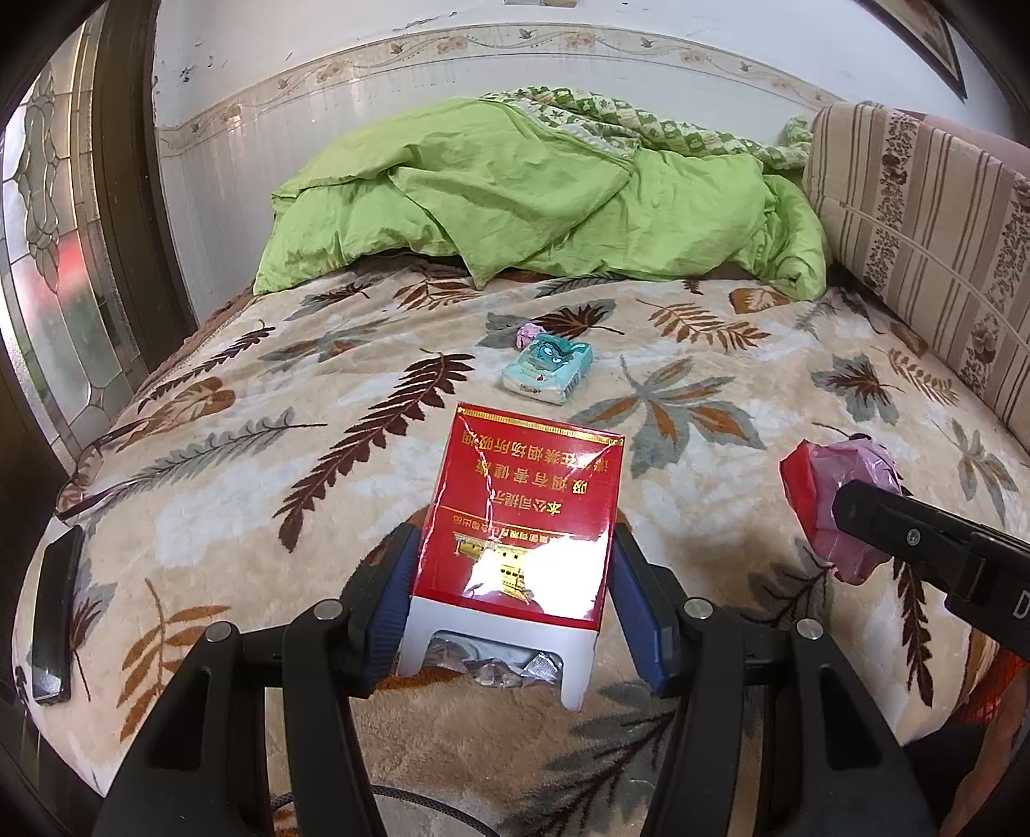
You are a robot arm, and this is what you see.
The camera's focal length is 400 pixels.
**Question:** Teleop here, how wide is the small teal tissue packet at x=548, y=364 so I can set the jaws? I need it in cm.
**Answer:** around 5.8 centimeters

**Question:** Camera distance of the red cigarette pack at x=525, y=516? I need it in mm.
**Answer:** around 109 millimeters

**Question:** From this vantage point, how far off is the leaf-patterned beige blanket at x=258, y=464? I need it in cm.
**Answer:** around 25.2 centimeters

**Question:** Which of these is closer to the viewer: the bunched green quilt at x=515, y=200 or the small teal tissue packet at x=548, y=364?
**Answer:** the small teal tissue packet

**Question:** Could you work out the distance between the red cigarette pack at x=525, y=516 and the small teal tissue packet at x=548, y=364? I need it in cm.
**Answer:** around 22.7 centimeters

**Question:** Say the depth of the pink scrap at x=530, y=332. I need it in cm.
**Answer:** around 36.5 centimeters

